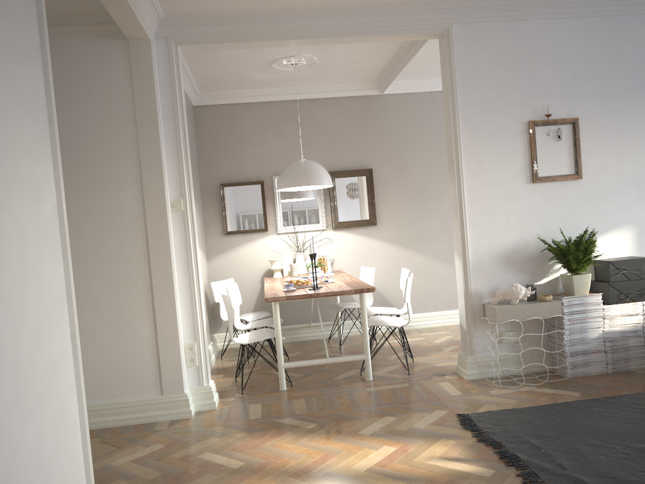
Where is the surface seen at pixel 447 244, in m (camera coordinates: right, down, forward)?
(1.43, -0.07, 6.40)

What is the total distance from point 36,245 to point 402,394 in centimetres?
297

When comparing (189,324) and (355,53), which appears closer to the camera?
(189,324)

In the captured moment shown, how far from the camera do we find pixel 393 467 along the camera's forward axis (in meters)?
2.83

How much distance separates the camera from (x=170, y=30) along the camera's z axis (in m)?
3.91

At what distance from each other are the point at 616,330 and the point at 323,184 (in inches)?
104

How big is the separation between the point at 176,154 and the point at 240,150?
2.19 m

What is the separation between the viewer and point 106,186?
3.81 meters

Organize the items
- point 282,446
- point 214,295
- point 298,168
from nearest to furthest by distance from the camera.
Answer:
1. point 282,446
2. point 298,168
3. point 214,295

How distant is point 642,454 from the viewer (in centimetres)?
273

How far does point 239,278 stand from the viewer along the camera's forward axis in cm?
617

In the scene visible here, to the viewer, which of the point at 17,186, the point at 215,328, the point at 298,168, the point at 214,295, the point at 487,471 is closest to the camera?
the point at 17,186

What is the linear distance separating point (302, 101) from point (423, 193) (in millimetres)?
1713

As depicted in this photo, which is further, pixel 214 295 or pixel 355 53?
pixel 214 295

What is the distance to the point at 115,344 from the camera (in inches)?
152

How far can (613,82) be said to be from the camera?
4.30 meters

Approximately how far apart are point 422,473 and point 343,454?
0.49 meters

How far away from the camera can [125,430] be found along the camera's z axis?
12.3 feet

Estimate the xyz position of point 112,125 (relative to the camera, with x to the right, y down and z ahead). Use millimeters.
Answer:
(-1429, -851, 3800)

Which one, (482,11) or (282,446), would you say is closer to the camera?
(282,446)

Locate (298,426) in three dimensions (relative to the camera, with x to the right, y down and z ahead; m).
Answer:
(-0.15, 1.11, 3.53)

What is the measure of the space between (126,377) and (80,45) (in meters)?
2.28

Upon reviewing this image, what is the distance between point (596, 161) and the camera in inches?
170
